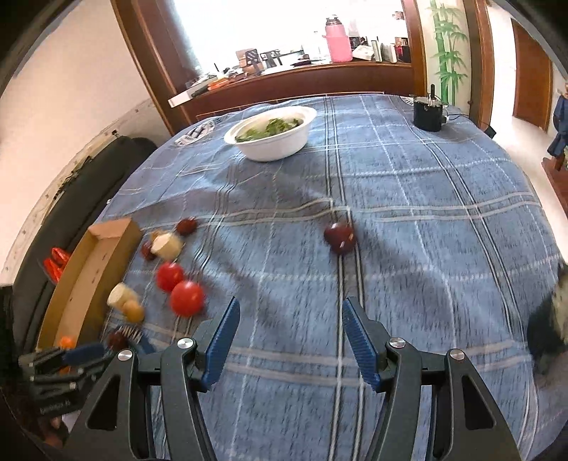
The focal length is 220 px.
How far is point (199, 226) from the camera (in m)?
0.27
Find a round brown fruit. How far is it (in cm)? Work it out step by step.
Position in the image: (340, 235)
Edge pixels: (333, 223), (349, 252)
Size in pixels = √((349 − 333)² + (252 − 223)²) = 33 px
True size ≈ 2.8 cm
Depth = focal length × true size / size in pixels = 220 × 2.8 / 33 = 18.7 cm
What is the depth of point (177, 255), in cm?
24.5
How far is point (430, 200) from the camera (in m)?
0.20
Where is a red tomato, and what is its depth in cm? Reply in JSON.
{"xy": [188, 296], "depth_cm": 17.6}
